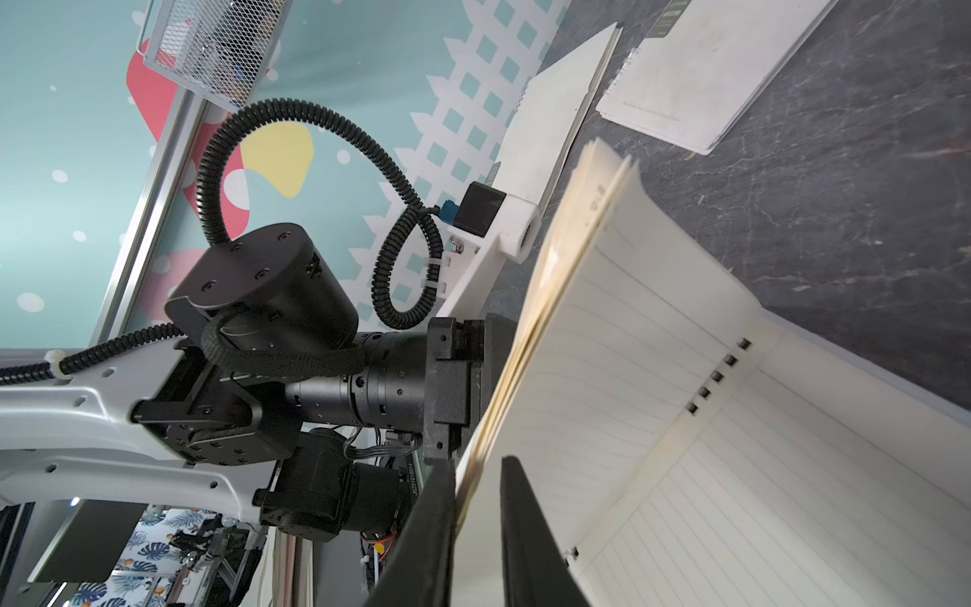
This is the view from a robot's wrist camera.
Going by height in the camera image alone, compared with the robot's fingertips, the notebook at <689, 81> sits higher.
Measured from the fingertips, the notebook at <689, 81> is 289 millimetres away.
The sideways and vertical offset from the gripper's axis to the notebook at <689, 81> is 150 millimetres to the right and 107 millimetres up.
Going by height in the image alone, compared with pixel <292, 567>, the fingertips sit higher.
